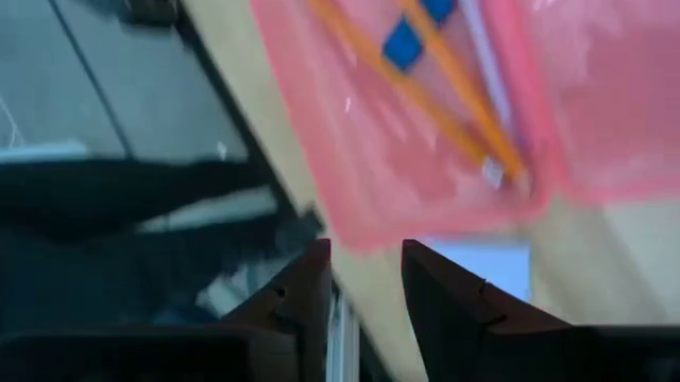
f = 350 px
Operator: Estimate depth: the spot at (674, 151).
Robot: 160 mm
Operator: how about the spot at (457, 194), is it farther than 370 mm from the camera
Write 1 for yes and 0 for no.
Robot: 0
Operator: I'd like to know which is nearer the camera: the spot at (462, 301) or the spot at (369, 300).
Robot: the spot at (462, 301)
Operator: From this vantage point, how far off is the spot at (536, 323)?
Robot: 58 mm
